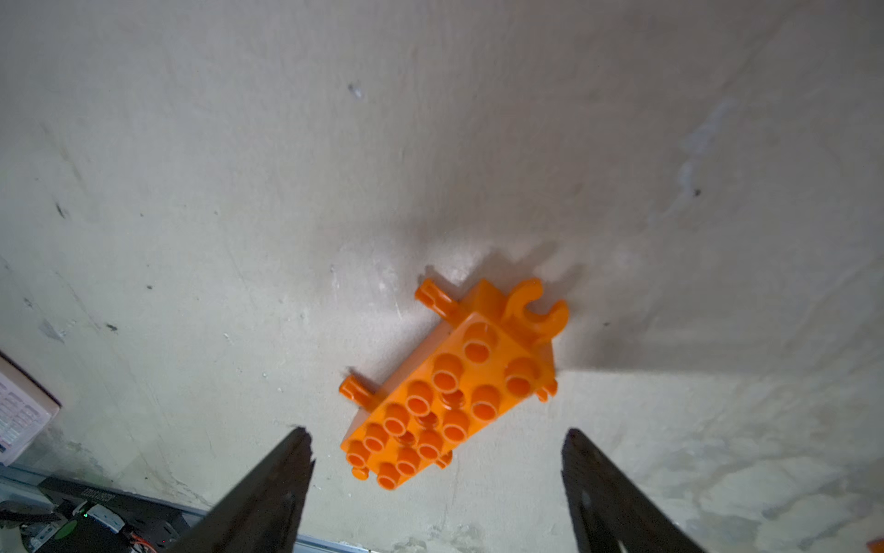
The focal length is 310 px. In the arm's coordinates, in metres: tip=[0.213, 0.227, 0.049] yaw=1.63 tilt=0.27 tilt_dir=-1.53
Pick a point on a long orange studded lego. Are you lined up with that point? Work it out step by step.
Long orange studded lego: pixel (450, 388)
Going straight down, the gripper lands at: (445, 408)
Offset right in the image ≈ 0.002 m
Offset up in the image ≈ 0.013 m
Image right, in the arm's axes = (cos(yaw), sin(yaw)) = (cos(1.63), sin(1.63)) = (-0.059, 0.998)
Image up, in the arm's axes = (-sin(yaw), cos(yaw)) = (-0.998, -0.059)
Move = offset right · image right + offset up · image up = 0.002 · (-0.059, 0.998) + 0.013 · (-0.998, -0.059) = (-0.013, 0.001) m
Goal = tip + move = (0.213, 0.227) + (-0.013, 0.001) = (0.200, 0.228) m
Distance to move = √((-0.013)² + 0.001²) = 0.013 m
Lined up (within 0.02 m)? 0.013 < 0.02, so yes
